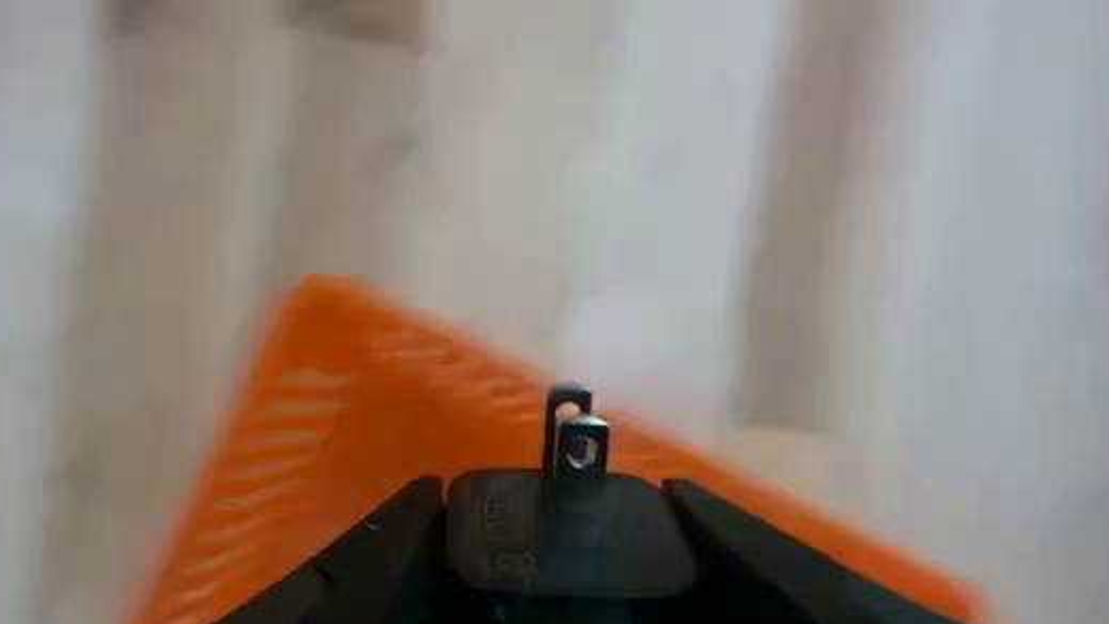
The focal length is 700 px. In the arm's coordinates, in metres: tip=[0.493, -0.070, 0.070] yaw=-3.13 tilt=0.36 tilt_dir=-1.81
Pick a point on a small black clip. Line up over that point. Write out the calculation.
Small black clip: at (567, 546)
Spot straight below the gripper: (555, 506)
Error right in the picture ≈ -0.004 m
Error up in the picture ≈ 0.001 m
Picture right, in the arm's axes = (cos(yaw), sin(yaw)) = (cos(-3.13), sin(-3.13)) = (-1.000, -0.012)
Picture up, in the arm's axes = (-sin(yaw), cos(yaw)) = (0.012, -1.000)
Move = error right × picture right + error up × picture up = -0.004 × (-1.000, -0.012) + 0.001 × (0.012, -1.000) = (0.004, -0.001) m
Goal = tip + move = (0.493, -0.070) + (0.004, -0.001) = (0.497, -0.071) m
Distance to move = √(0.004² + (-0.001)²) = 0.004 m
Already lined up (within 0.02 m)? 0.004 < 0.02, so yes
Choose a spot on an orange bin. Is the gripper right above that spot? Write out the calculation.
Orange bin: at (317, 460)
Spot straight below the gripper: (555, 506)
Error right in the picture ≈ -0.048 m
Error up in the picture ≈ 0.000 m
Picture right, in the arm's axes = (cos(yaw), sin(yaw)) = (cos(-3.13), sin(-3.13)) = (-1.000, -0.012)
Picture up, in the arm's axes = (-sin(yaw), cos(yaw)) = (0.012, -1.000)
Move = error right × picture right + error up × picture up = -0.048 × (-1.000, -0.012) + 0.000 × (0.012, -1.000) = (0.048, 0.001) m
Goal = tip + move = (0.493, -0.070) + (0.048, 0.001) = (0.541, -0.069) m
Distance to move = √(0.048² + 0.001²) = 0.048 m
Lined up (within 0.02 m)? 0.048 ≥ 0.02, so no
